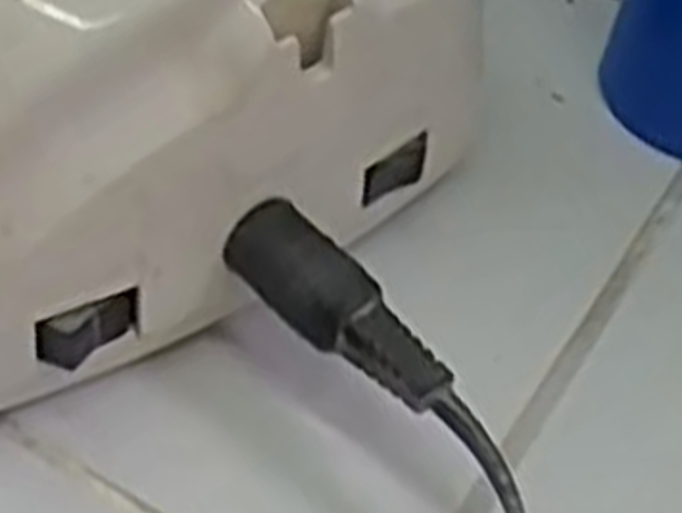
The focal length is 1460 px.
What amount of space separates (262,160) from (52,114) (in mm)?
41

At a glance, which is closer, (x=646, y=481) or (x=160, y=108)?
(x=160, y=108)

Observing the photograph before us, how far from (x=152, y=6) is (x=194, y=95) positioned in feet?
0.051

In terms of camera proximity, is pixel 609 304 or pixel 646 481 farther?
pixel 609 304

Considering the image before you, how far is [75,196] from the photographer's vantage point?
0.755 feet

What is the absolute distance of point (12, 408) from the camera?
254mm

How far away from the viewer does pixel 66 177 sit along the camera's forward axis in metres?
0.228

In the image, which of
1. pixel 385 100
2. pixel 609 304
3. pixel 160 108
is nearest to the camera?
pixel 160 108

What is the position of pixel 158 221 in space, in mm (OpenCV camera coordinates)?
(-30, -6, 242)

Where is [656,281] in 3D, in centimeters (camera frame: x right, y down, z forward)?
(6.5, 0.5, 30.5)

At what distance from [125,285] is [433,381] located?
0.054 metres

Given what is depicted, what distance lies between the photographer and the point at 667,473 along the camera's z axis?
274 millimetres

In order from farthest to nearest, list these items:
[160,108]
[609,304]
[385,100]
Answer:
[609,304]
[385,100]
[160,108]

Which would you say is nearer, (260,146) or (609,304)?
(260,146)

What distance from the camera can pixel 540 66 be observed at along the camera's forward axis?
0.341 metres

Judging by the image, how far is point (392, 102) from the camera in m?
0.272

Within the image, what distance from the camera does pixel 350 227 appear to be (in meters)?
0.284

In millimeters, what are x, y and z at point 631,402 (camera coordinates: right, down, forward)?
(55, 28, 284)

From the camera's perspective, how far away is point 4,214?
0.741 feet

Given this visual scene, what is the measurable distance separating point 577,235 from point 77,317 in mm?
135

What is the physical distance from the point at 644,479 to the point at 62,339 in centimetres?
10.9

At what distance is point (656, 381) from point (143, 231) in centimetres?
10.9

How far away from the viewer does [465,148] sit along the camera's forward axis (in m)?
0.306
